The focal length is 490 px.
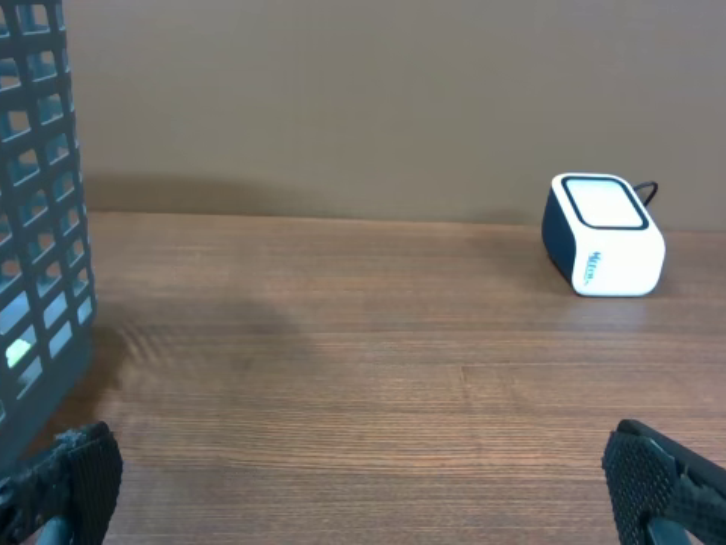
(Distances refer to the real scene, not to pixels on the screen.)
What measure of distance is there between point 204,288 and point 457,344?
240 millimetres

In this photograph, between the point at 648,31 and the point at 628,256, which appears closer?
the point at 628,256

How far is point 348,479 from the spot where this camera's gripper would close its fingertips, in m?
0.213

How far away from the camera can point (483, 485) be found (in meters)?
0.289

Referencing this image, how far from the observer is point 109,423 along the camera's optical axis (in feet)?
1.047

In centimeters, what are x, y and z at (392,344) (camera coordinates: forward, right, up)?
(40.4, 2.4, -5.9)

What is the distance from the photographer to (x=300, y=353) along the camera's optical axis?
389 mm

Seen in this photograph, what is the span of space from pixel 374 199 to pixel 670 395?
0.384 metres

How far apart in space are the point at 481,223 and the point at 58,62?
0.487 m

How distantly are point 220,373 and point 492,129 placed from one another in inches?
16.21

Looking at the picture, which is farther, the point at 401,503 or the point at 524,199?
the point at 524,199

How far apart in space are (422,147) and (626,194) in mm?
229

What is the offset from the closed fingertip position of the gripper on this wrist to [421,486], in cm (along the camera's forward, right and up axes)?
(19.1, 3.5, -9.2)

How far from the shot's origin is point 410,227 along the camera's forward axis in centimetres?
60.3

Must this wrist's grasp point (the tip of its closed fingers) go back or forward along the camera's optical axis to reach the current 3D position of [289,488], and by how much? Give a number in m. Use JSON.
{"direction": "forward", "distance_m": 0.187}

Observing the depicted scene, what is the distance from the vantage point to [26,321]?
0.265 meters

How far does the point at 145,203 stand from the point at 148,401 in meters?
0.362

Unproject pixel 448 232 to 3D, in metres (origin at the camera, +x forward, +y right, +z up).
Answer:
(0.594, 0.103, 0.048)

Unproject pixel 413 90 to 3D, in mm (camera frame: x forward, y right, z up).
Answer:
(554, 57, 206)

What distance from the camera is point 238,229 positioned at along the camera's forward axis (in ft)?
1.911

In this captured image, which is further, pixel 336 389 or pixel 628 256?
pixel 628 256

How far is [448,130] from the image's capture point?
0.577 metres

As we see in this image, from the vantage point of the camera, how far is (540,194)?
614 millimetres

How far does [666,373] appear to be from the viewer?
0.384m

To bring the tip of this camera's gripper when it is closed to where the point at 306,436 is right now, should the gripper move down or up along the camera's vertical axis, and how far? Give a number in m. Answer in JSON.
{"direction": "down", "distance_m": 0.072}

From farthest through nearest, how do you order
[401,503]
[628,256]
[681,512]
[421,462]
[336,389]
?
[628,256]
[336,389]
[421,462]
[401,503]
[681,512]

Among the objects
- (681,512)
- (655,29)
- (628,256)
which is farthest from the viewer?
(655,29)
